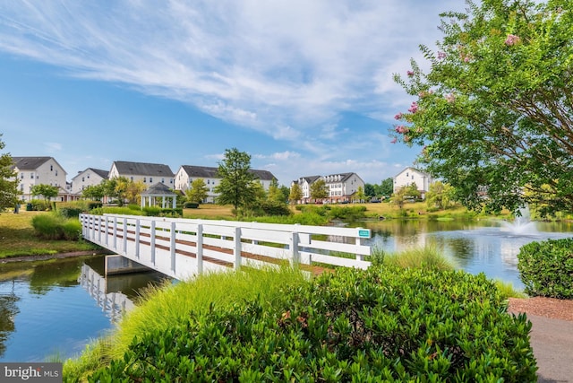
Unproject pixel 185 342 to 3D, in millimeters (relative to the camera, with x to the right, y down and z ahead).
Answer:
(-689, 1030, 2324)

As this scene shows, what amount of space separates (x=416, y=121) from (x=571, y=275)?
4.40 meters

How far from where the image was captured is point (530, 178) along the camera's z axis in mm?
6902

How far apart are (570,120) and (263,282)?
7874 millimetres

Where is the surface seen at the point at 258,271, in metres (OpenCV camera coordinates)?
(-0.42, 1.17, 5.00)

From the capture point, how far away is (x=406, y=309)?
275 cm

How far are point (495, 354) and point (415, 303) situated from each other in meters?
0.86

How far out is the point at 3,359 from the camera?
21.2ft

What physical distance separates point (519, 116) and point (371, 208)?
5791 cm

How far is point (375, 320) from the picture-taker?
8.77ft

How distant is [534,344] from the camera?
4621 mm

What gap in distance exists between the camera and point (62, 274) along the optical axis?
1488 centimetres

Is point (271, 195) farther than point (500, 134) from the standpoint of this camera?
Yes

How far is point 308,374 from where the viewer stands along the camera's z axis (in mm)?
1897

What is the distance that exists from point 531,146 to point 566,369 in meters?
5.07

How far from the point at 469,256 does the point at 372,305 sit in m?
15.8

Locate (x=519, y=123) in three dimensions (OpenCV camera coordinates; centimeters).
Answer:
(525, -153, 764)

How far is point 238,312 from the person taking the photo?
9.79ft

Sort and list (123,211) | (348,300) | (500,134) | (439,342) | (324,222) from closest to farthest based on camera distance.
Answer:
(439,342)
(348,300)
(500,134)
(123,211)
(324,222)

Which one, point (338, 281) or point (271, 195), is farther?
point (271, 195)

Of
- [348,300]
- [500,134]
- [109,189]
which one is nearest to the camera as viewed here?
[348,300]

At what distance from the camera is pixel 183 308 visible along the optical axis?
14.8ft

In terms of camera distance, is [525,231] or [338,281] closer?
[338,281]
